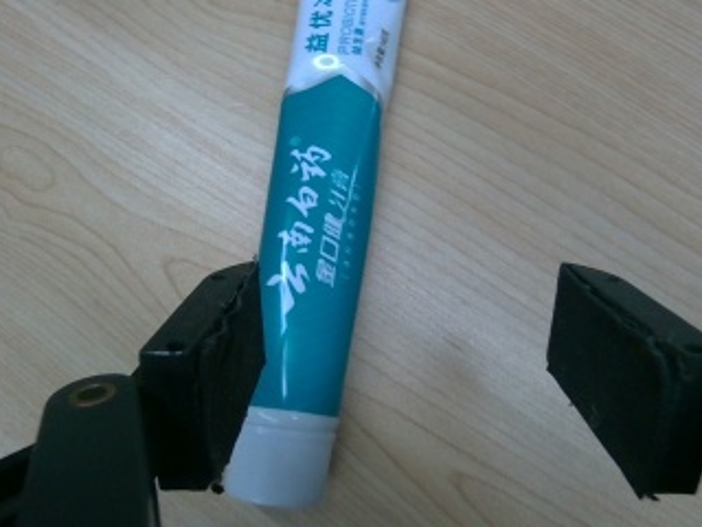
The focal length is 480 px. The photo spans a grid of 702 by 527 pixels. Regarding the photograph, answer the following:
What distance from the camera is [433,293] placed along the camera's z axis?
15.9 centimetres

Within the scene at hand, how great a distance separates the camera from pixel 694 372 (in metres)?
0.06

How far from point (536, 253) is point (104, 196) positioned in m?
0.15

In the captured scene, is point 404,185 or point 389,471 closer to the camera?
point 389,471

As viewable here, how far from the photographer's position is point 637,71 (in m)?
0.18

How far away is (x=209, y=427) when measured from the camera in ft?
0.23

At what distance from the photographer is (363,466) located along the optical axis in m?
0.15

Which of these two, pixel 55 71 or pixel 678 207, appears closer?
pixel 678 207

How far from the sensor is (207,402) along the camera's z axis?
6.9 cm

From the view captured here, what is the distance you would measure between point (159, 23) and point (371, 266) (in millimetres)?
130

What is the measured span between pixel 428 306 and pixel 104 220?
117 mm

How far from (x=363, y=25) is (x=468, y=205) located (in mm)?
73

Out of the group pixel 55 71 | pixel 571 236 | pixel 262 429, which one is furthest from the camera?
pixel 55 71

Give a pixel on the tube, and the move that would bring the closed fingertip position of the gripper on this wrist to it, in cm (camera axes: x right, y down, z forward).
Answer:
(325, 253), offset (-2.0, -0.9, 2.8)

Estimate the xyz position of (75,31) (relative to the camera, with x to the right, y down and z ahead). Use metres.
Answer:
(-0.108, -0.091, 0.190)

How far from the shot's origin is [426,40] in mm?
184

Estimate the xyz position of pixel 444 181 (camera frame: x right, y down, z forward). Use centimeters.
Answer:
(3.3, -2.9, 16.9)

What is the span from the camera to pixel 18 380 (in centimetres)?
15.6
